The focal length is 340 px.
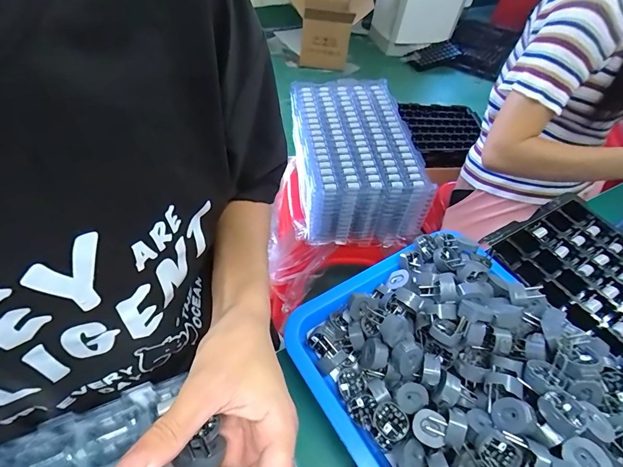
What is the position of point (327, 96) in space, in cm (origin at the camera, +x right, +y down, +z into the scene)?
(3.8, -32.6, 81.7)

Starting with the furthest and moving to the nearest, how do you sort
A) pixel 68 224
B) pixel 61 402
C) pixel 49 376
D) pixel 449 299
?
1. pixel 449 299
2. pixel 61 402
3. pixel 49 376
4. pixel 68 224

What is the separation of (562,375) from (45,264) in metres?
0.359

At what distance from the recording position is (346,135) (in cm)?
73.0

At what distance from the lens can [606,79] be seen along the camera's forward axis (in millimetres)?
547

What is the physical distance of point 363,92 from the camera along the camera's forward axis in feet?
2.755

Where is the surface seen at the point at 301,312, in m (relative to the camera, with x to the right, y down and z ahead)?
(-0.010, 0.077, 0.337)

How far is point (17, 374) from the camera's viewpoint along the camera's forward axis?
7.95 inches

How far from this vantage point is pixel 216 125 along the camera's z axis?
0.795 feet

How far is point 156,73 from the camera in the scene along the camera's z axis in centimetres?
18.8

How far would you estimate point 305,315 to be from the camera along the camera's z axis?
342mm

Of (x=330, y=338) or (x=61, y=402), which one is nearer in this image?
(x=61, y=402)

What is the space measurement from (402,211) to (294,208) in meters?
0.254

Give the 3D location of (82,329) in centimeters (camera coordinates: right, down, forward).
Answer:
(-14.0, 5.9, 21.1)

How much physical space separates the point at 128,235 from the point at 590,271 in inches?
19.30

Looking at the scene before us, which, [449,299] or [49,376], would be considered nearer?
[49,376]

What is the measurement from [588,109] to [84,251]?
2.453 ft

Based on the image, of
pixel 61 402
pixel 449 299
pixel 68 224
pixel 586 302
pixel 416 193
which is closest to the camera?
pixel 68 224

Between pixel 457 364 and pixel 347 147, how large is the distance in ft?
1.636

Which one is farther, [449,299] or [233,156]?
[449,299]

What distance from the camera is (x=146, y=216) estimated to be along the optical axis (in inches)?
8.20

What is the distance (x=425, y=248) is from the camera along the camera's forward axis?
1.316 feet

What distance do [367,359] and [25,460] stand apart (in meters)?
0.272
